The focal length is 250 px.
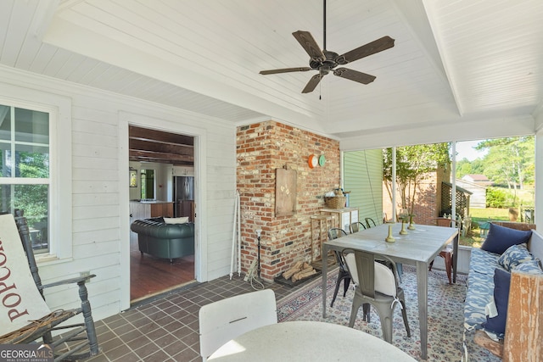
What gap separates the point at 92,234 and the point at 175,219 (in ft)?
6.63

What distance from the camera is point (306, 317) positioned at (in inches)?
108

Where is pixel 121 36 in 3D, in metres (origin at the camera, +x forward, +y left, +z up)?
(2.25, 1.35, 1.30)

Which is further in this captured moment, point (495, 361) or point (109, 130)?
point (109, 130)

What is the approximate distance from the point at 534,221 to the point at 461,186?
1.02m

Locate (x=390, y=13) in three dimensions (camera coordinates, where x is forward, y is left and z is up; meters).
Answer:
(3.03, -1.45, 2.04)

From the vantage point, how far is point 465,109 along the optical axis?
3674 millimetres

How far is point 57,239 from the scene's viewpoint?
95.9 inches

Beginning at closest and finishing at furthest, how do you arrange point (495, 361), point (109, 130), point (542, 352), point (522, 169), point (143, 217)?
point (542, 352) → point (495, 361) → point (109, 130) → point (522, 169) → point (143, 217)

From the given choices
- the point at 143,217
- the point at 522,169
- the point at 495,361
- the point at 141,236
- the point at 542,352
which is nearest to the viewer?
the point at 542,352

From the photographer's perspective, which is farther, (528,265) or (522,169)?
(522,169)

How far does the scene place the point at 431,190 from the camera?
4703 mm

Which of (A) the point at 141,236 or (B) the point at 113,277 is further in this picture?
(A) the point at 141,236

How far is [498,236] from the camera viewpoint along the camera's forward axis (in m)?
3.61

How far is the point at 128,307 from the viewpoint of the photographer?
2.90 meters

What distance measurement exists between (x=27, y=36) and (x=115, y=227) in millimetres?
1879

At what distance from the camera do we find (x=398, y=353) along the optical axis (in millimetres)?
1095

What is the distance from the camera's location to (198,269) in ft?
12.2

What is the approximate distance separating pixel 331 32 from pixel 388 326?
12.0 ft

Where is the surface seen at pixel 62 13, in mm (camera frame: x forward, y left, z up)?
(1896, 1588, 1276)

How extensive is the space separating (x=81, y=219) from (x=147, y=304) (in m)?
1.27

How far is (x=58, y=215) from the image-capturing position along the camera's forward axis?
2.43 metres

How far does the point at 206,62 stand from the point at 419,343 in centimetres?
361
